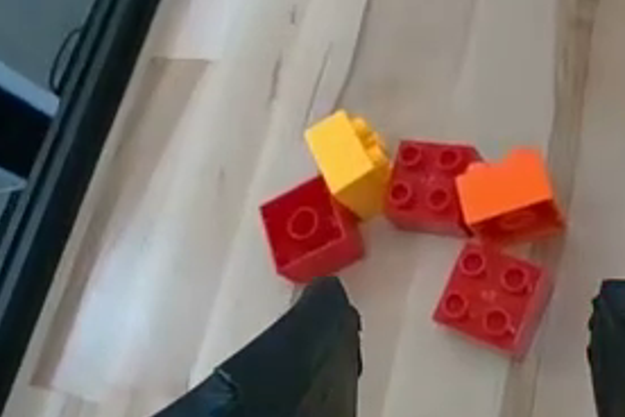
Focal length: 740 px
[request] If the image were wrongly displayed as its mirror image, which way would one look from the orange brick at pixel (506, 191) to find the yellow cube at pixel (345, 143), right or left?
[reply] right
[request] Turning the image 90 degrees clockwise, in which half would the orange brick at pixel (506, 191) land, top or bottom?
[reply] bottom
